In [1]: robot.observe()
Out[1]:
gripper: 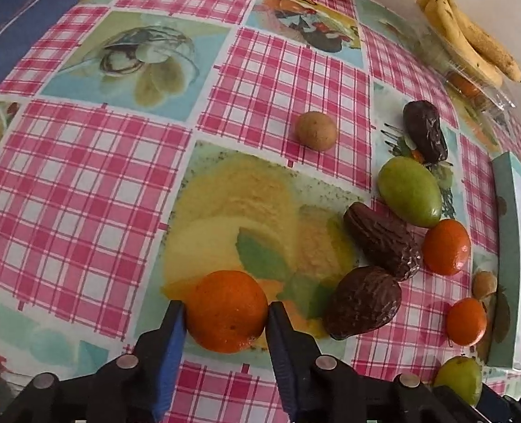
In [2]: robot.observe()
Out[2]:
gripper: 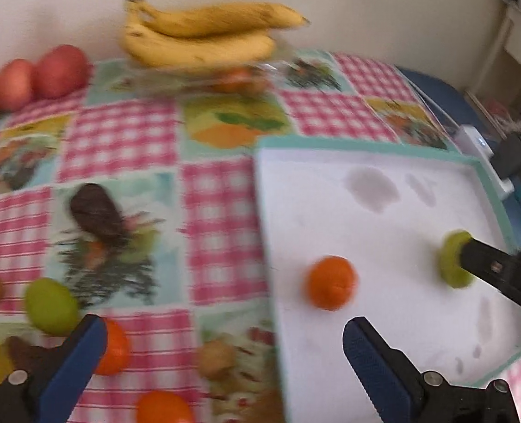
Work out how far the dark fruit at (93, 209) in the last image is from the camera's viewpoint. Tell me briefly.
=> Depth: 18.3cm.
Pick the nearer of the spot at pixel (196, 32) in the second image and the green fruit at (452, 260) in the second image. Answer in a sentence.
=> The green fruit at (452, 260) in the second image is nearer the lens.
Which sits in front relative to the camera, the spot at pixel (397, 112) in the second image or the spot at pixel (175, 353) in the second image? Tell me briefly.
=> the spot at pixel (175, 353) in the second image
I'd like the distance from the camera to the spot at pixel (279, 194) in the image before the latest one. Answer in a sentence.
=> The spot at pixel (279, 194) in the image before the latest one sits about 16.2cm away.
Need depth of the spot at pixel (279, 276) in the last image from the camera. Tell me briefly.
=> That's 19.8cm.
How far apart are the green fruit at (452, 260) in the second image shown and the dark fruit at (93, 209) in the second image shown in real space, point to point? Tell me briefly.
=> approx 28.9cm
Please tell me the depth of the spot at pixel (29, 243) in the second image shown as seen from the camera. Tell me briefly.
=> 18.3cm from the camera.
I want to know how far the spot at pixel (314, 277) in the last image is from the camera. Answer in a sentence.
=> The spot at pixel (314, 277) in the last image sits about 17.4cm away.
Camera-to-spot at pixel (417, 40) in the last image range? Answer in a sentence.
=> The spot at pixel (417, 40) in the last image sits about 40.8cm away.
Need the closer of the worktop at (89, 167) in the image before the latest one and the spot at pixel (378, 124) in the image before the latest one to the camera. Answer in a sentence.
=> The worktop at (89, 167) in the image before the latest one is the nearer one.
